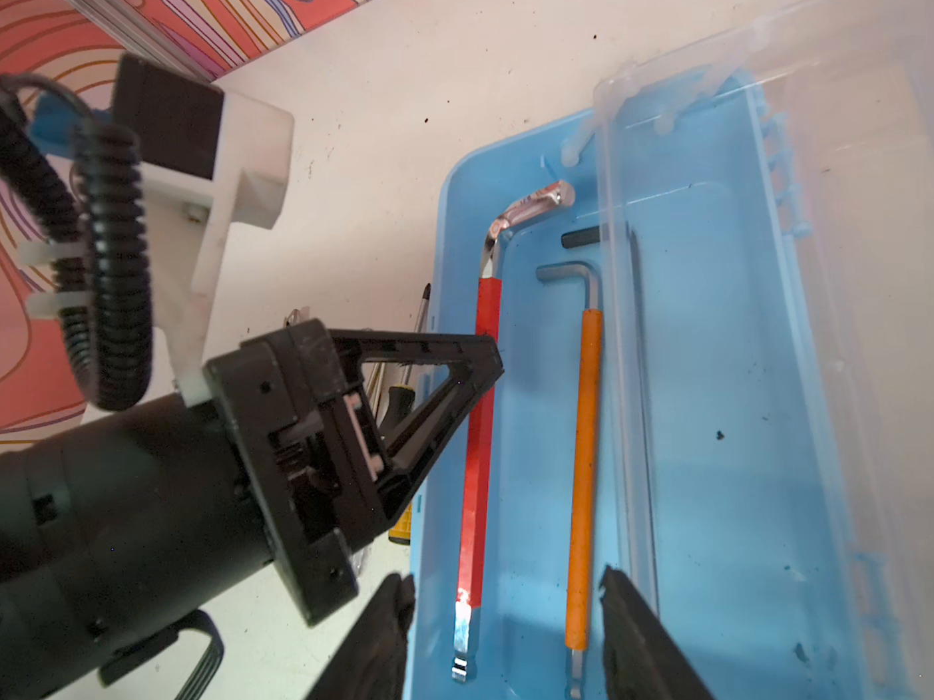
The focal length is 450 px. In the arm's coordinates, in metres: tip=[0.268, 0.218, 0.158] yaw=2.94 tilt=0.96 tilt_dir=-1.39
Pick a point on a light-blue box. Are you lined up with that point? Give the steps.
Light-blue box: at (711, 393)
Spot straight below the gripper: (636, 564)
Offset right in the picture ≈ 0.046 m
Offset up in the picture ≈ 0.073 m
Picture right, in the arm's axes = (cos(yaw), sin(yaw)) = (cos(2.94), sin(2.94)) = (-0.980, 0.200)
Picture up, in the arm's axes = (-sin(yaw), cos(yaw)) = (-0.200, -0.980)
Move = offset right × picture right + offset up × picture up = 0.046 × (-0.980, 0.200) + 0.073 × (-0.200, -0.980) = (-0.060, -0.062) m
New position = tip + move = (0.268, 0.218) + (-0.060, -0.062) = (0.208, 0.156) m
Length of the move = √((-0.060)² + (-0.062)²) = 0.086 m
Lined up (within 0.02 m)? 0.086 ≥ 0.02, so no
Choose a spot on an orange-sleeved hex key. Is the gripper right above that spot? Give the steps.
Orange-sleeved hex key: at (585, 470)
Spot straight below the gripper: (636, 564)
Offset right in the picture ≈ -0.018 m
Offset up in the picture ≈ 0.042 m
Picture right, in the arm's axes = (cos(yaw), sin(yaw)) = (cos(2.94), sin(2.94)) = (-0.980, 0.200)
Picture up, in the arm's axes = (-sin(yaw), cos(yaw)) = (-0.200, -0.980)
Move = offset right × picture right + offset up × picture up = -0.018 × (-0.980, 0.200) + 0.042 × (-0.200, -0.980) = (0.009, -0.045) m
New position = tip + move = (0.268, 0.218) + (0.009, -0.045) = (0.277, 0.173) m
Length of the move = √(0.009² + (-0.045)²) = 0.046 m
Lined up (within 0.02 m)? 0.046 ≥ 0.02, so no
